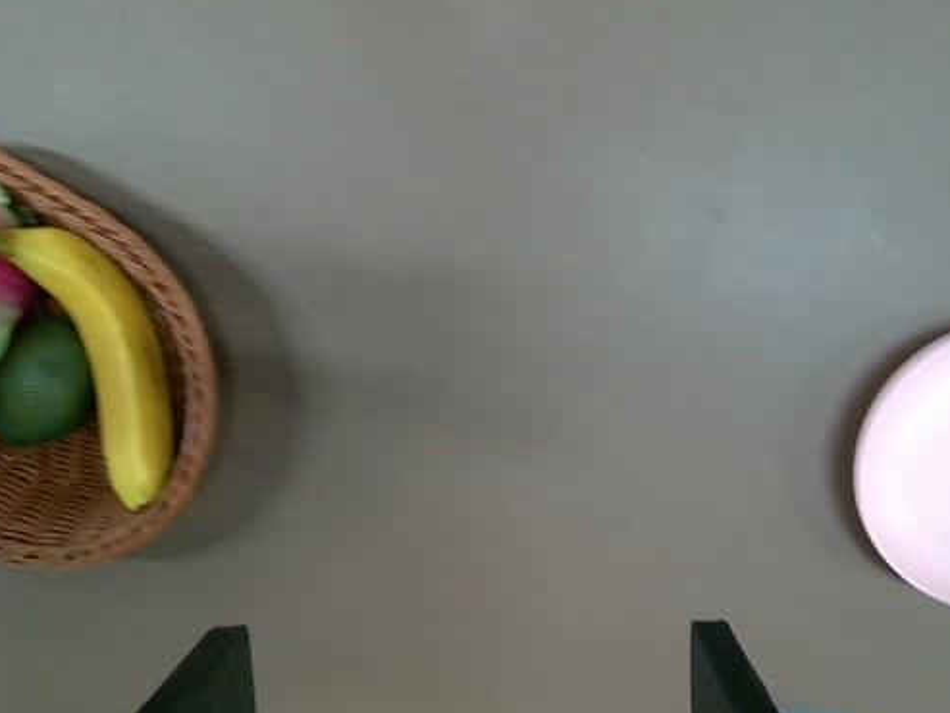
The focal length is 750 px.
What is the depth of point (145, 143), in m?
0.508
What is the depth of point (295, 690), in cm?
57.0
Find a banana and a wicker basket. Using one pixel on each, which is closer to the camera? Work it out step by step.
Banana: pixel (60, 261), depth ~ 45.3 cm
Wicker basket: pixel (39, 507), depth ~ 51.6 cm
Comparison: 45.3 < 51.6
Closer: banana
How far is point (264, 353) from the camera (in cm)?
52.8
